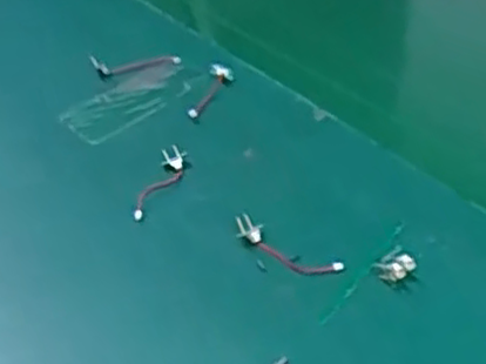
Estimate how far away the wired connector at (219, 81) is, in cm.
55.6
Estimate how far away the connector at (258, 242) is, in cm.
43.6
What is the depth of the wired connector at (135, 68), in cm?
59.0
